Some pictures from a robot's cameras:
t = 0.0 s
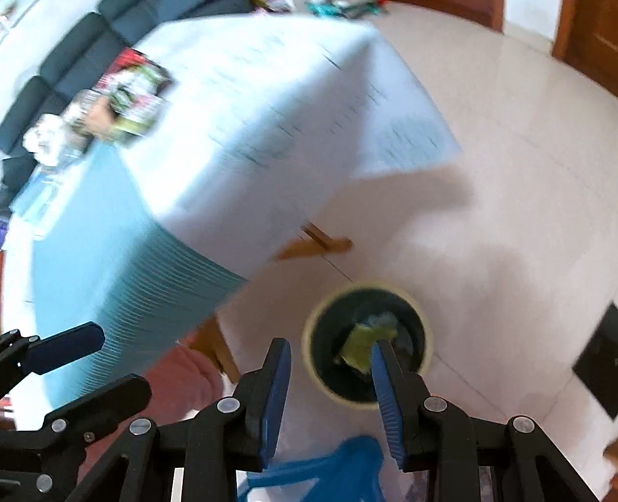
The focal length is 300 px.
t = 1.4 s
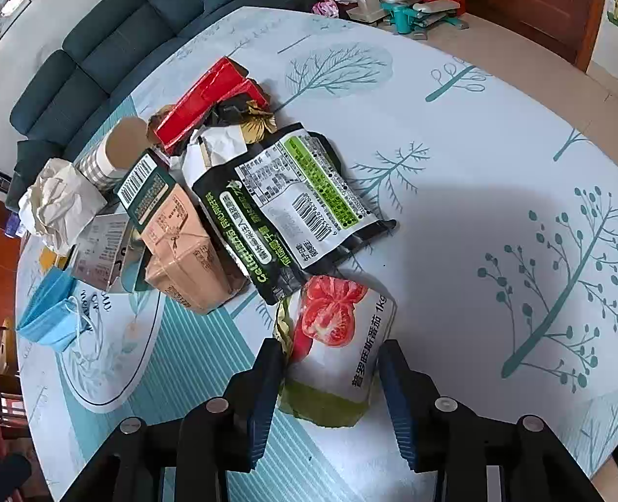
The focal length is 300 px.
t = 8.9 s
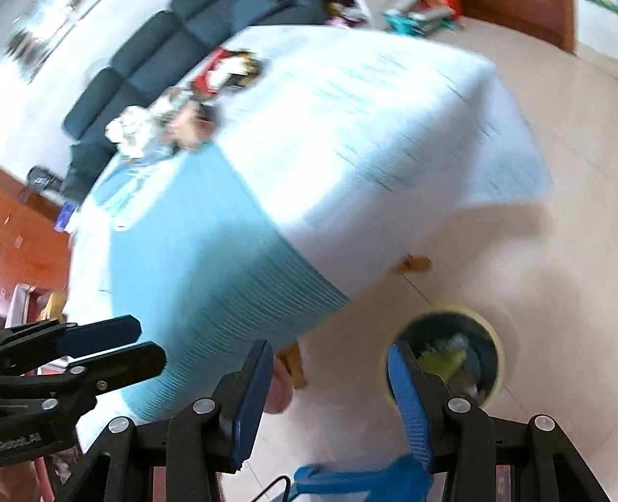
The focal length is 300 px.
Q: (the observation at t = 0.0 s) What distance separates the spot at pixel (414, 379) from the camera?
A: Approximately 8.7 centimetres
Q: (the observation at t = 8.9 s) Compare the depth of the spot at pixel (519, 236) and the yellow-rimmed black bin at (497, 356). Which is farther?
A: The spot at pixel (519, 236)
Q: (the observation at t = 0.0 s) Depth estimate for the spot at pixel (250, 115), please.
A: Approximately 20.6 centimetres
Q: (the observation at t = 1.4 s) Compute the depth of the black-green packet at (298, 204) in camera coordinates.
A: Approximately 14.1 centimetres
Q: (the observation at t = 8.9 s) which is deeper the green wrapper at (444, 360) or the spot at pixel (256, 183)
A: The green wrapper at (444, 360)
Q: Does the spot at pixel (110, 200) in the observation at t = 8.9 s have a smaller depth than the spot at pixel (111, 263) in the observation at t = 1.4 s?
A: No
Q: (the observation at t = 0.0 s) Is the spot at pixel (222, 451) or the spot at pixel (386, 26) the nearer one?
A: The spot at pixel (222, 451)
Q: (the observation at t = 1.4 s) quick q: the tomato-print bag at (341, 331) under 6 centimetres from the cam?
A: No
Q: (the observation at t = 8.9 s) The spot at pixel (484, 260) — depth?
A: Approximately 75.9 centimetres
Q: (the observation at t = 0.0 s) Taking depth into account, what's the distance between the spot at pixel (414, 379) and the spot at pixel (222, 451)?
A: Approximately 6.3 centimetres
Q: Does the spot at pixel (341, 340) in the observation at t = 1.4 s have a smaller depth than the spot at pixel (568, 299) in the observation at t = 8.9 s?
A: Yes
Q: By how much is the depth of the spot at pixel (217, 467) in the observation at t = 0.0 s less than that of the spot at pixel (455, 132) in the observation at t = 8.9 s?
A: 16.9 centimetres
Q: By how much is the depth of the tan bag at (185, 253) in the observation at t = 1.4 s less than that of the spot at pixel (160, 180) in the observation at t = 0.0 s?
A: 8.1 centimetres
